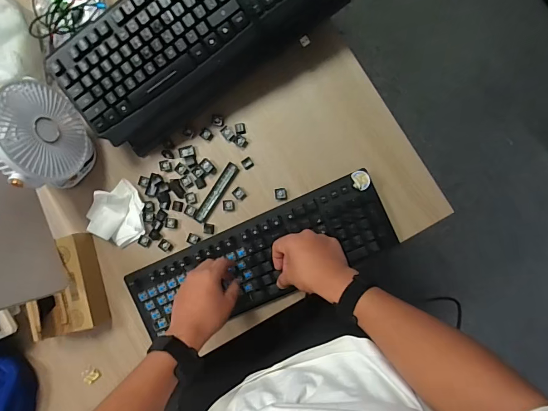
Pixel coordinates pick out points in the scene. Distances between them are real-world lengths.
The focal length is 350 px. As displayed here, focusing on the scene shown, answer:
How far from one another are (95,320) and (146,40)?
0.458 metres

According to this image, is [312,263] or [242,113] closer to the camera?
[312,263]

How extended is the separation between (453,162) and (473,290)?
0.531m

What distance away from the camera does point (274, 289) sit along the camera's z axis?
584mm

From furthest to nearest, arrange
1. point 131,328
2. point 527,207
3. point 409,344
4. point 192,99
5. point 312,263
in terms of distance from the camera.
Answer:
point 527,207, point 131,328, point 192,99, point 312,263, point 409,344

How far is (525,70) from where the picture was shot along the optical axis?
1333 mm

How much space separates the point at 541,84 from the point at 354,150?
1204 millimetres

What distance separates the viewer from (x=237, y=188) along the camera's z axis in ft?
2.015

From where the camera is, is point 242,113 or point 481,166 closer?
point 242,113

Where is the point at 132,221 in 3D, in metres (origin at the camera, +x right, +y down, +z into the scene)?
(-0.253, 0.029, 0.627)

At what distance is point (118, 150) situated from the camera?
640 mm

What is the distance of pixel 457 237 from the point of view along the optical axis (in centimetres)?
149.7

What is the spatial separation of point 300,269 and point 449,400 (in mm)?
224

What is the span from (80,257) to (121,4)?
1.334 ft

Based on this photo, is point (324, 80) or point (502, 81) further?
point (502, 81)

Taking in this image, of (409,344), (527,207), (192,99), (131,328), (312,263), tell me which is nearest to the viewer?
(409,344)

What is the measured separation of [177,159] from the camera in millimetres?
626

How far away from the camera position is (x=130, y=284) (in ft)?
2.002

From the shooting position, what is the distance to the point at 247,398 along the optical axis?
0.418 meters

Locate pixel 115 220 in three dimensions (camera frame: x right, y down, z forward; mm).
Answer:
(-281, 27, 623)

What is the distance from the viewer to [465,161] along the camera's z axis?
54.88 inches

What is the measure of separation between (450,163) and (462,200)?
0.549 ft

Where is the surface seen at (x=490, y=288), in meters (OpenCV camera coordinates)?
(0.870, 0.334, 1.409)
